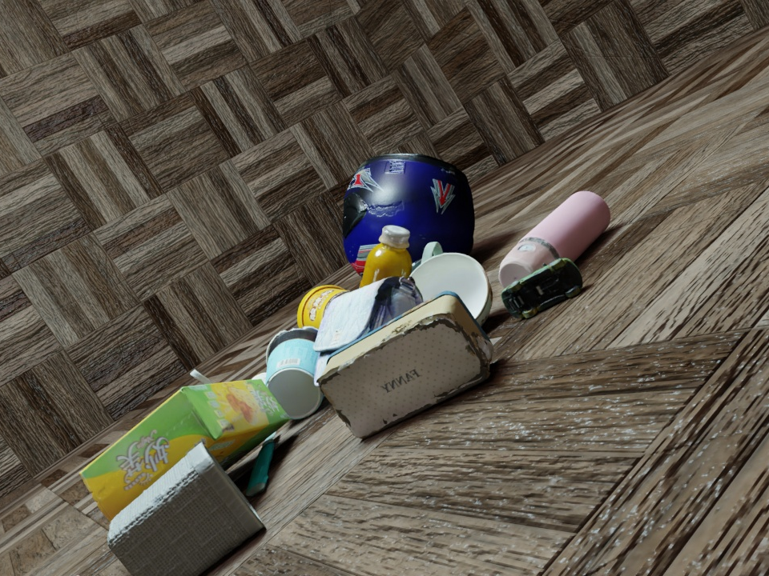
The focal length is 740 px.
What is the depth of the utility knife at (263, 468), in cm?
89.0
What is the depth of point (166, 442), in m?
0.821
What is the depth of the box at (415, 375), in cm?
74.0
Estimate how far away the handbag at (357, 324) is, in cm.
89.8
